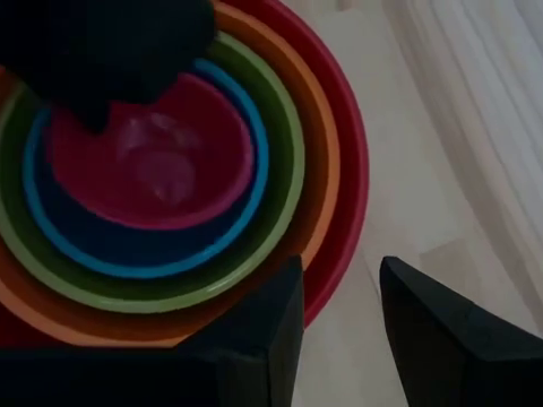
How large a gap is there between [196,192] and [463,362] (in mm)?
237

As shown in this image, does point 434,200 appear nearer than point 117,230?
No

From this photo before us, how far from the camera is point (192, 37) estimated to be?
0.17 m

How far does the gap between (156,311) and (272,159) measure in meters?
0.12

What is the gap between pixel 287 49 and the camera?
238 millimetres

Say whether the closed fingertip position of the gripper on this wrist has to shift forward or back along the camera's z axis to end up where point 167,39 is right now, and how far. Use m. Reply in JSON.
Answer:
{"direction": "forward", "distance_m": 0.052}

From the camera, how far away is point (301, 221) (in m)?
0.24

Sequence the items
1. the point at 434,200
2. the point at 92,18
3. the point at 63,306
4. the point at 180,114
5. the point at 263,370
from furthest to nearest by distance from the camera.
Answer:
the point at 434,200
the point at 180,114
the point at 63,306
the point at 92,18
the point at 263,370

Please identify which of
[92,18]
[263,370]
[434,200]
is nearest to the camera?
[263,370]

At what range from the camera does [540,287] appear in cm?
31.5

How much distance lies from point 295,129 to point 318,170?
32 millimetres

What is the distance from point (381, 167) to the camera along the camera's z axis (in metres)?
0.33

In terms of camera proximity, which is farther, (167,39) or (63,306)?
(63,306)

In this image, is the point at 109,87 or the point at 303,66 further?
the point at 303,66

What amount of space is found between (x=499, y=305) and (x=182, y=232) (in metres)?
0.28

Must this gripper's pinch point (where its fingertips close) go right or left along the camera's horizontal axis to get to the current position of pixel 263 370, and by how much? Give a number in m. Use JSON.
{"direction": "left", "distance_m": 0.022}

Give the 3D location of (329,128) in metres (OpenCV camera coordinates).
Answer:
(0.038, -0.048, 0.233)

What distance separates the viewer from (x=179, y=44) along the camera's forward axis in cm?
16.6

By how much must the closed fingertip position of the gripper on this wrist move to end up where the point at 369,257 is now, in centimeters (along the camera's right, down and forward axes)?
(6.5, 2.8, 21.0)

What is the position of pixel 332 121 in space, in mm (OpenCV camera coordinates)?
(39, -53, 234)

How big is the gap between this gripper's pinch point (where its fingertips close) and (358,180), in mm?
125

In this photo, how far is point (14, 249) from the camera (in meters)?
0.23

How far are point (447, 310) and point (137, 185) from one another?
0.25 metres

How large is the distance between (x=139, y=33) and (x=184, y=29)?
0.02m

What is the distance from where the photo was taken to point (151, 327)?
22.6 centimetres

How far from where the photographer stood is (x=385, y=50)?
1.148 ft

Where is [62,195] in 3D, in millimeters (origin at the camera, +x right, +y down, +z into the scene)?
(-137, -6, 254)
